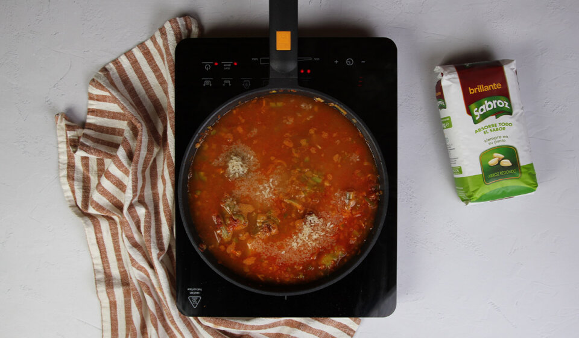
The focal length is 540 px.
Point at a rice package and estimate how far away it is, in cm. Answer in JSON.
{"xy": [485, 130], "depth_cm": 67.9}
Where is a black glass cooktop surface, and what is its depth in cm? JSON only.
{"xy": [322, 73], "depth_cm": 67.6}
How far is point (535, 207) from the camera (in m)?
0.744
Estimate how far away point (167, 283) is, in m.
0.715
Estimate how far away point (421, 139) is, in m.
0.733
